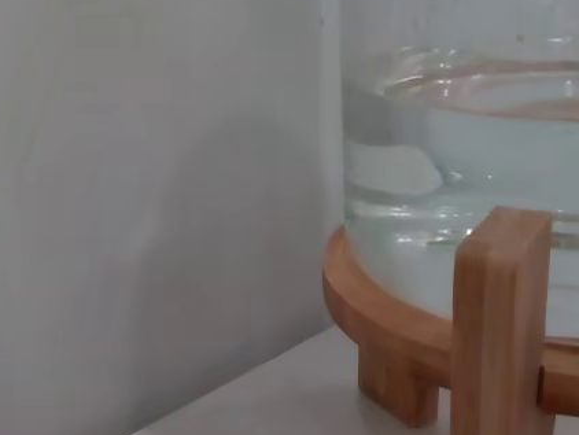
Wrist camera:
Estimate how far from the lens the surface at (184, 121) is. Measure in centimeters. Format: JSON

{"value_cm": 35.5}

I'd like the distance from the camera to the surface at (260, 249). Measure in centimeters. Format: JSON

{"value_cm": 40.5}

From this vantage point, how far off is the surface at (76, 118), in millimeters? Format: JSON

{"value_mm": 319}

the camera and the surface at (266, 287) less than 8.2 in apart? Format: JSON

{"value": false}

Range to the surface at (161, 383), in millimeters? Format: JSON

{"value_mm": 379}

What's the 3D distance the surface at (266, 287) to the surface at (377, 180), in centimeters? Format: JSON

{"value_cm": 18.4}

